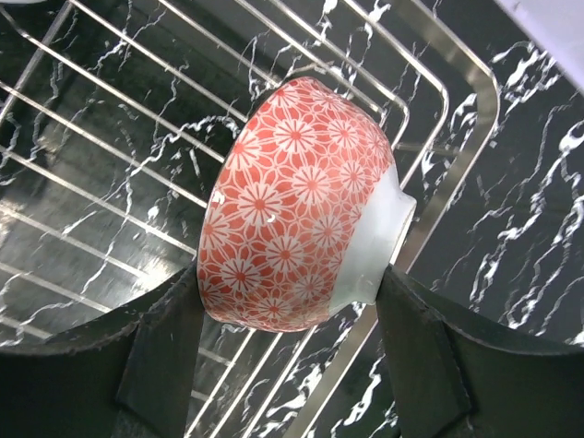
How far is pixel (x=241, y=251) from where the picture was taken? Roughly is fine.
~12 centimeters

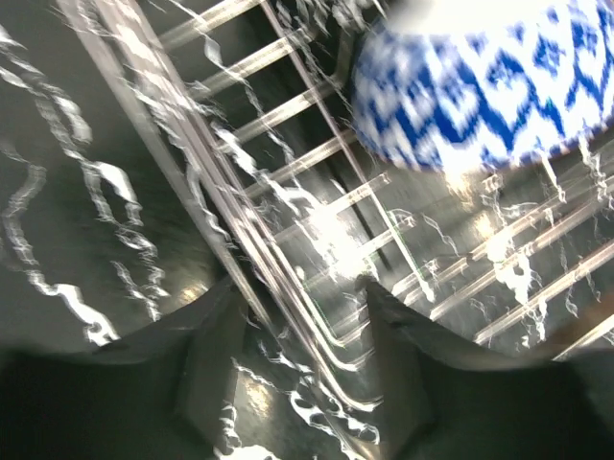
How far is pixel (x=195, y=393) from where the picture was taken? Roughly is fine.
~8 centimeters

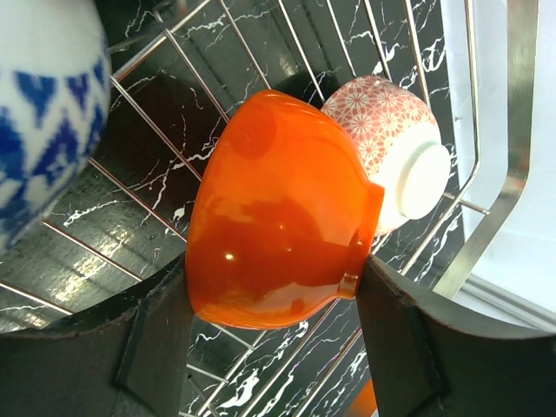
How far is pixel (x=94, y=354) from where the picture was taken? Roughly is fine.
~6 centimeters

